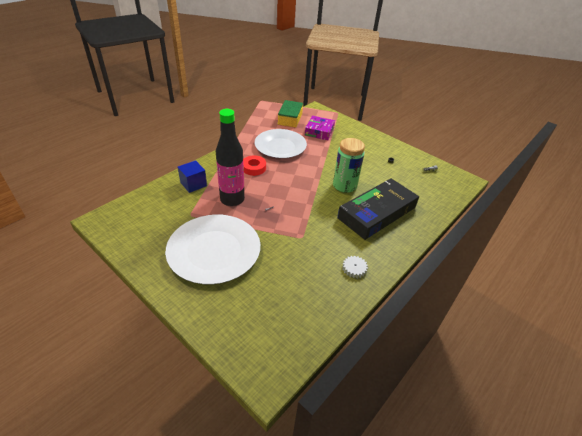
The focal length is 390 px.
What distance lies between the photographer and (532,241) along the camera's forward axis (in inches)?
74.95

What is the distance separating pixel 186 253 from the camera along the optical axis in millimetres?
820

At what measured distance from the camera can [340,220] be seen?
3.028ft

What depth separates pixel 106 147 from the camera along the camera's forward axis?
2285 mm

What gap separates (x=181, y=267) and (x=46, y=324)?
99.4 centimetres

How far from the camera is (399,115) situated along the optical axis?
2.746 m

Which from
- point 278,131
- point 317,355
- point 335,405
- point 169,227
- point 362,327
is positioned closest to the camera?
point 335,405

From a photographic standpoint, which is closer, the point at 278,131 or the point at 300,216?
the point at 300,216

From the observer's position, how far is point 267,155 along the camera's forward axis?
1.077m

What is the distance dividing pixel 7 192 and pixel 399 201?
1695 mm

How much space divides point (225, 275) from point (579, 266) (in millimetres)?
1779

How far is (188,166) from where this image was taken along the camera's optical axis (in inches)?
38.04

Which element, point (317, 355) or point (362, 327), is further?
point (362, 327)

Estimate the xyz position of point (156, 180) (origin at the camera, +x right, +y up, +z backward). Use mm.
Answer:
(-340, 95, -997)

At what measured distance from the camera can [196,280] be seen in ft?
2.491

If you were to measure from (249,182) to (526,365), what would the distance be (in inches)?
48.15

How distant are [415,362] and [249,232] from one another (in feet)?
3.006

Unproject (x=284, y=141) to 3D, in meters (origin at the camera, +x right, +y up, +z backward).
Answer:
(-0.018, 0.225, -1.153)

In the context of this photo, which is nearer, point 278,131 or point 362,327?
point 278,131

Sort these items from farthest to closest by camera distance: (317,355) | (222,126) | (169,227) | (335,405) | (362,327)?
(362,327) → (169,227) → (222,126) → (317,355) → (335,405)

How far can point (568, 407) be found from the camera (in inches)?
52.35

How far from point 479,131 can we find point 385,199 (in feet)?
6.847

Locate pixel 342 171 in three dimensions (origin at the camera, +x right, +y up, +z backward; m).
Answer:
(0.125, 0.114, -0.956)
